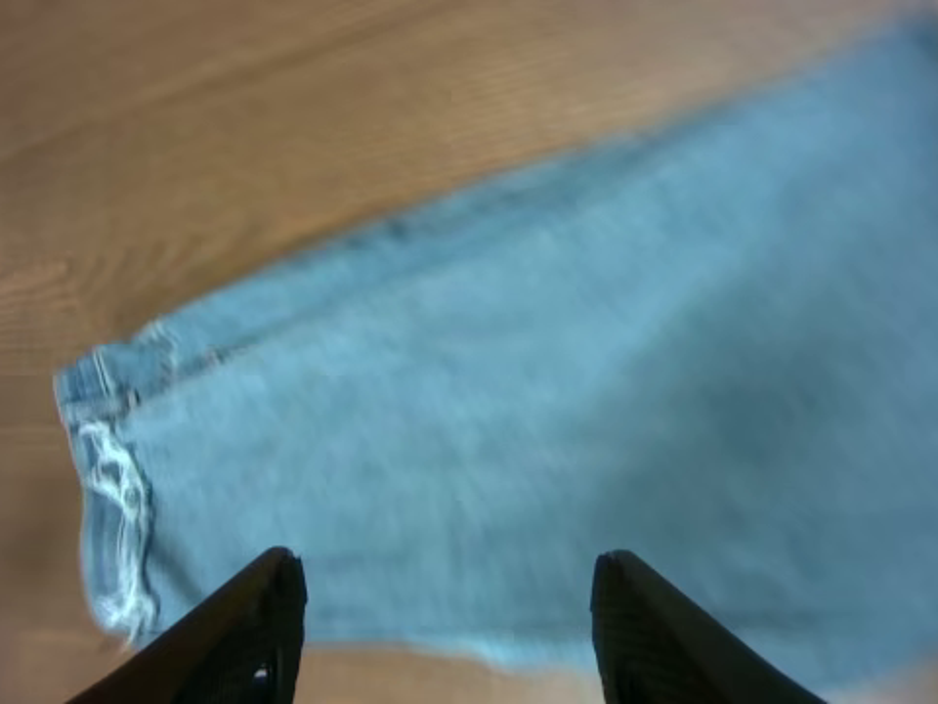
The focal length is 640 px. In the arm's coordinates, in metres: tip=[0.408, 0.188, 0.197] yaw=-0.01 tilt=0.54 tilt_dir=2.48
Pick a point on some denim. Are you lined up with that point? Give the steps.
Denim: at (692, 351)
Spot straight below the gripper: (647, 382)
Error right in the image ≈ 0.018 m
Error up in the image ≈ 0.015 m
Image right, in the arm's axes = (cos(yaw), sin(yaw)) = (cos(-0.01), sin(-0.01)) = (1.000, -0.010)
Image up, in the arm's axes = (-sin(yaw), cos(yaw)) = (0.010, 1.000)
Move = error right * image right + error up * image up = 0.018 * (1.000, -0.010) + 0.015 * (0.010, 1.000) = (0.018, 0.015) m
New position = tip + move = (0.408, 0.188) + (0.018, 0.015) = (0.426, 0.203) m
Distance to move = sqrt(0.018^2 + 0.015^2) = 0.023 m
Lined up (within 0.02 m)? 0.023 >= 0.02, so no
